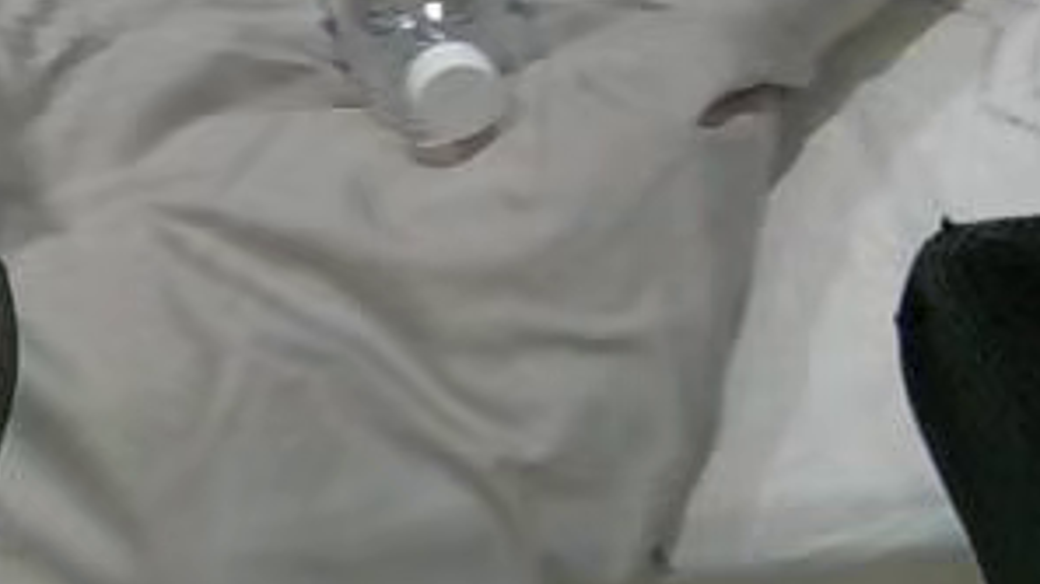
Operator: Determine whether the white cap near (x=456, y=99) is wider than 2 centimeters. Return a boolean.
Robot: True
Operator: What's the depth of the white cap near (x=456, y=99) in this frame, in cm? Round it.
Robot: Approximately 44 centimeters
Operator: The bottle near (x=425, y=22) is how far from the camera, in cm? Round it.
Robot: Approximately 47 centimeters
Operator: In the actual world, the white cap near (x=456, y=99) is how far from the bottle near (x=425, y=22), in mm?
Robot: Approximately 44 millimeters
